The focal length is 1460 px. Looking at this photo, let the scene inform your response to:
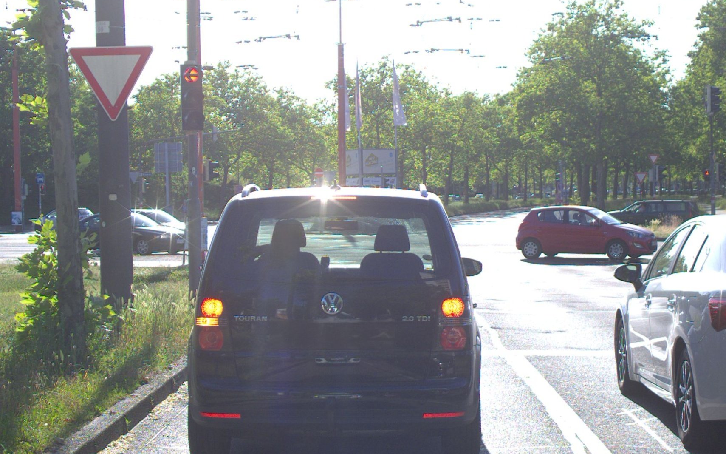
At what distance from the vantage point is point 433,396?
7966 millimetres

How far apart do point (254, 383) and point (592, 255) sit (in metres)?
34.4

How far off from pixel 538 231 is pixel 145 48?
27637 mm

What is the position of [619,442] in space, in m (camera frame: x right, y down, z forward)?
(1.68, 1.40, 9.53)

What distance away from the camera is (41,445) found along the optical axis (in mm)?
8370

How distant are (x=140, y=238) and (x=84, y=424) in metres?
39.5

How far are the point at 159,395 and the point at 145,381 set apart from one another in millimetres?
589

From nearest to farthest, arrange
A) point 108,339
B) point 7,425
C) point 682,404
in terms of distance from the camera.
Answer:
1. point 7,425
2. point 682,404
3. point 108,339

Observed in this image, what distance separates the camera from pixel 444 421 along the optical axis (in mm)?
7998

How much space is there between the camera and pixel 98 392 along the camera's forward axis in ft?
34.0

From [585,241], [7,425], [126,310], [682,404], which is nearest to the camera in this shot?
[7,425]

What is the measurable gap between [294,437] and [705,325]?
8.52 ft

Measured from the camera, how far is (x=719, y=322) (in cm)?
850

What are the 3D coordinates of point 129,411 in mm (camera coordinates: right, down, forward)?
(-1596, 1256, 9985)

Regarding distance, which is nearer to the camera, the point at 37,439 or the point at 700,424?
the point at 37,439

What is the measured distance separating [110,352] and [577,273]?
22.6 metres

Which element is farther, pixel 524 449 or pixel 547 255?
pixel 547 255

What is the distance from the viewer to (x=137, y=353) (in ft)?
42.4

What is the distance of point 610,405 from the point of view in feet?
36.5

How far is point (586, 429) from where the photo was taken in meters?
9.94

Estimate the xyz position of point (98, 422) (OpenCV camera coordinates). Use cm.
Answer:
(-170, 125, 938)

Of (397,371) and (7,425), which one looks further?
(7,425)

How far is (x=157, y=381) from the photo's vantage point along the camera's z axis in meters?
11.4
